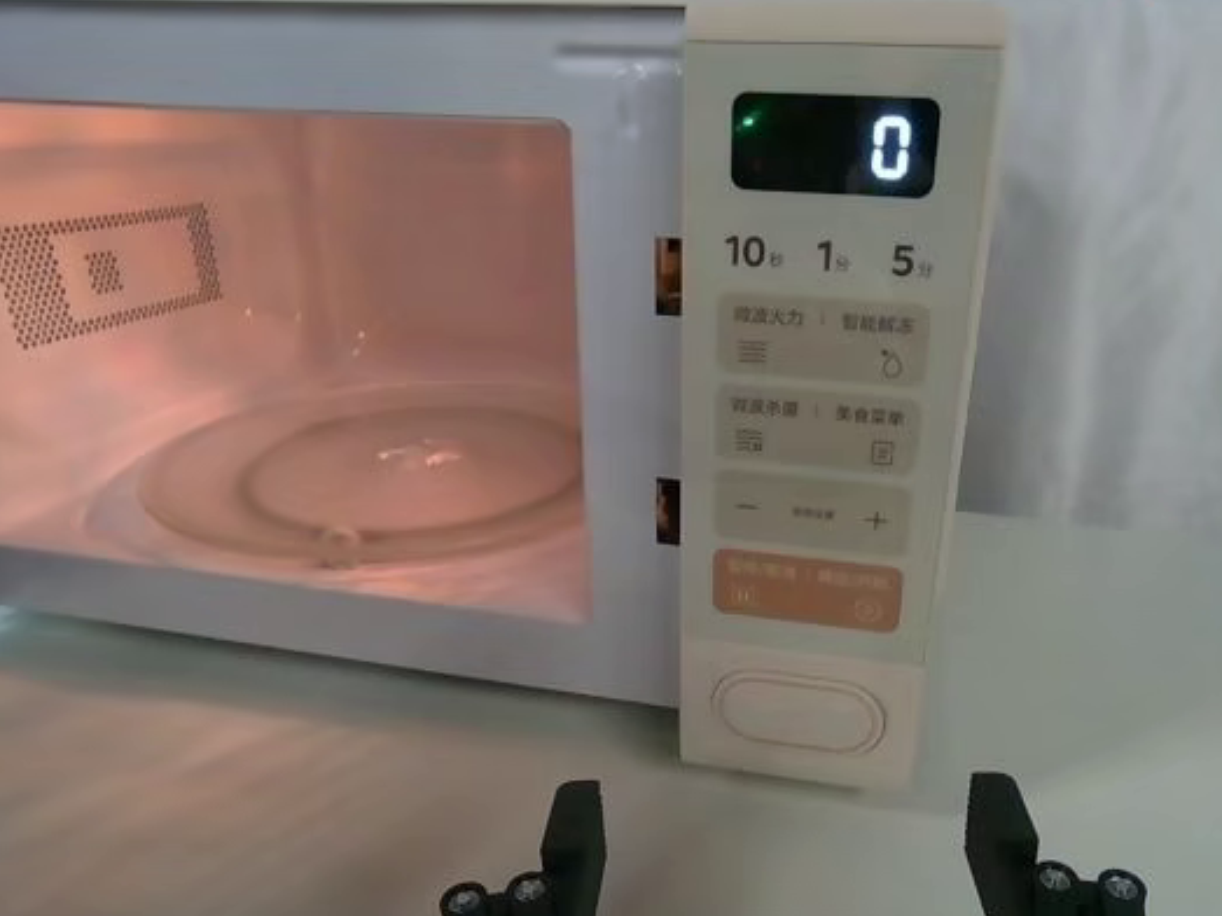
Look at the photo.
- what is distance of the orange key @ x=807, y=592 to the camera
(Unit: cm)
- Estimated at 28.6 cm.
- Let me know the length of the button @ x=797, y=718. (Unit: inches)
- Around 2.2 in, longest side.
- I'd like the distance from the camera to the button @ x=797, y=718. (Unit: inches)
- Somewhere near 12.0 in.
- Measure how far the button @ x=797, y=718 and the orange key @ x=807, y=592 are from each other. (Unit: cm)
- Close to 4.8 cm.
